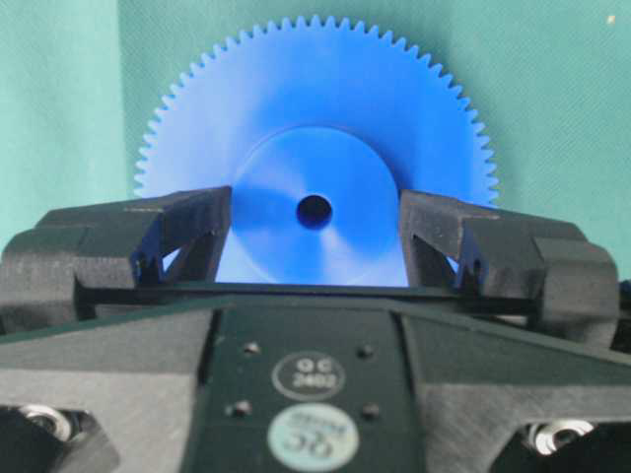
**Ranking the spot at pixel (x=525, y=173) and the spot at pixel (x=547, y=284) by distance from the camera, which comes out farther?**
the spot at pixel (x=525, y=173)

**Less than 4 inches from the camera: is that where the spot at pixel (x=123, y=295) is?**
no

**Tell me if the spot at pixel (x=144, y=28) is beyond 10 inches from the camera.**
no

**How far is the spot at pixel (x=489, y=80) from me, looking through this camera (inches)?**
8.4 inches

**Estimate the real-world distance between the spot at pixel (x=123, y=295) and the spot at pixel (x=274, y=413). Measure in inches.**
2.2 inches

**What's the depth of the spot at pixel (x=274, y=413) in this frame (inches)?**
3.1 inches

**Please report the distance between the lens and the spot at pixel (x=214, y=196). Measure in inches.**
6.9 inches

